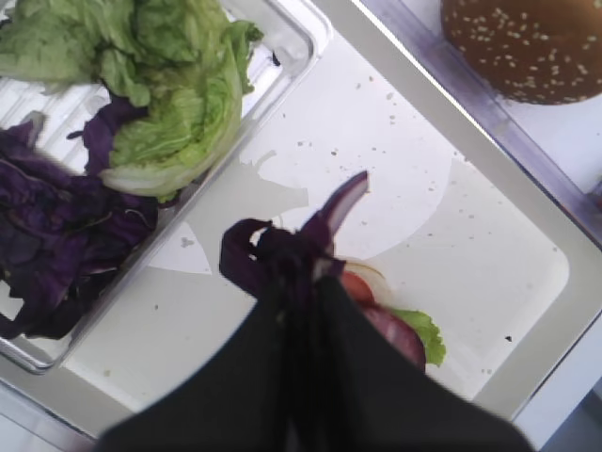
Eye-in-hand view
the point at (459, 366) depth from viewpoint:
29.2 cm
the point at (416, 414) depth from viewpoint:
6.0 cm
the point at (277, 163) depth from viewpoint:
25.5 cm
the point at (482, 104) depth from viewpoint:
24.6 cm
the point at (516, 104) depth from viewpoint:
27.6 cm
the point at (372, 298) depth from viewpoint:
24.8 cm
